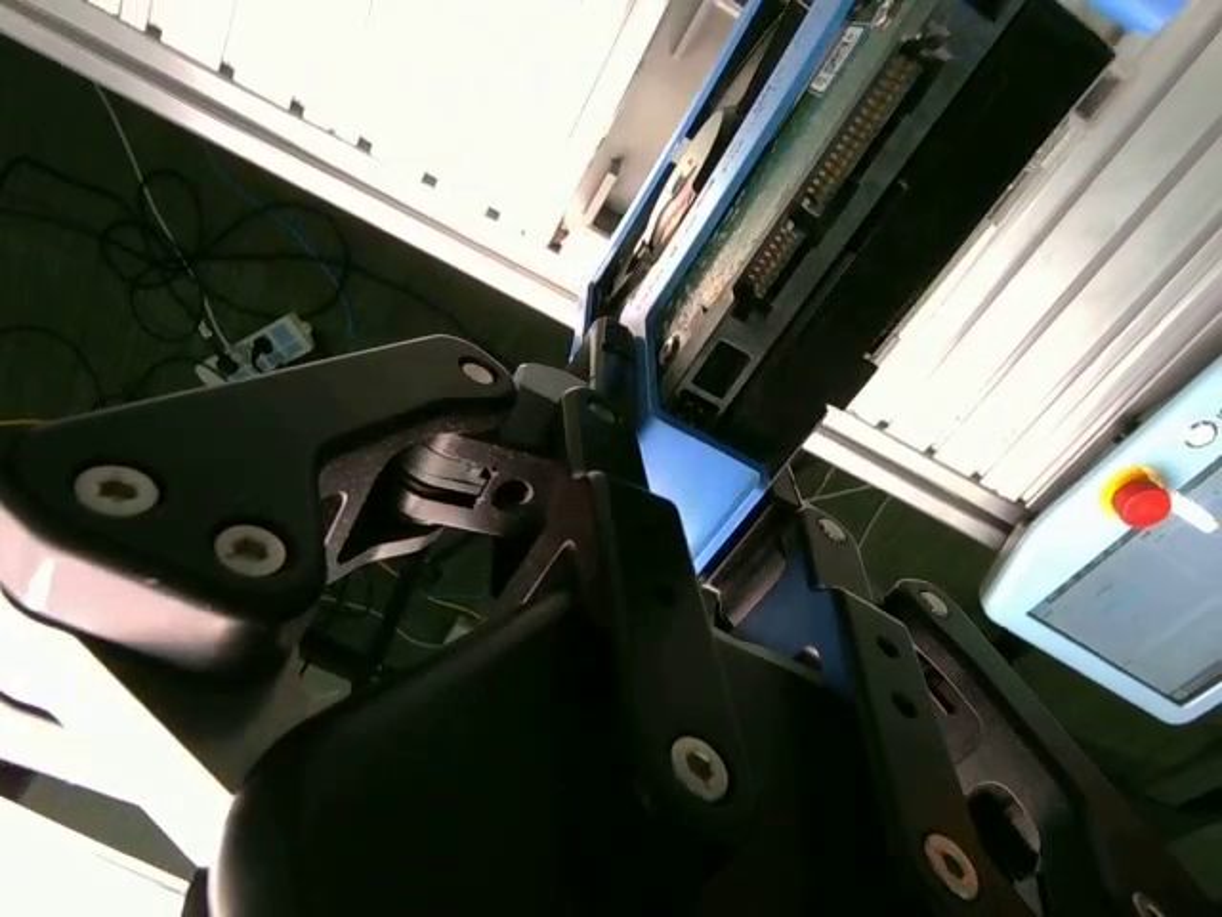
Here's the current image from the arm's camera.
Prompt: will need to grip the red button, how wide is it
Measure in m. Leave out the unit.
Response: 0.028

